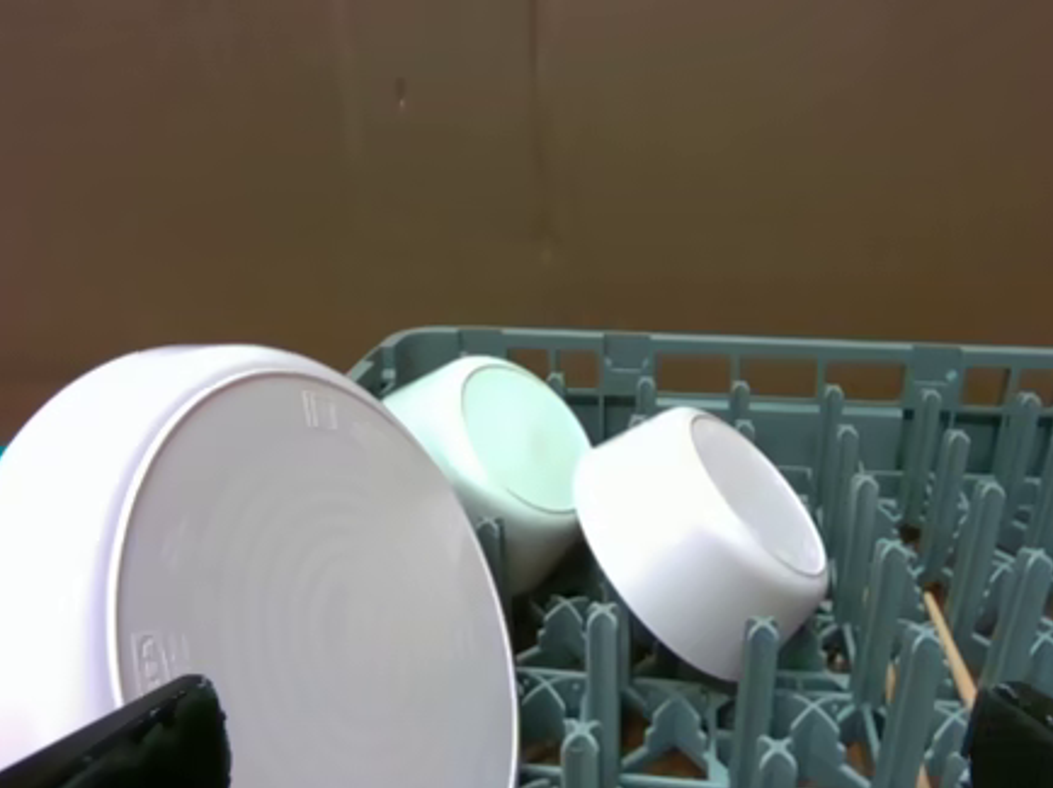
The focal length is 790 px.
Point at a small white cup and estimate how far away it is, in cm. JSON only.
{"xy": [493, 425], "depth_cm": 35.5}
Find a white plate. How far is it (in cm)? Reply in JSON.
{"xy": [219, 532], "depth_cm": 17.6}
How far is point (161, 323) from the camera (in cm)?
67.9
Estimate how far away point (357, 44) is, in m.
0.56
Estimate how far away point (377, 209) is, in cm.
61.0
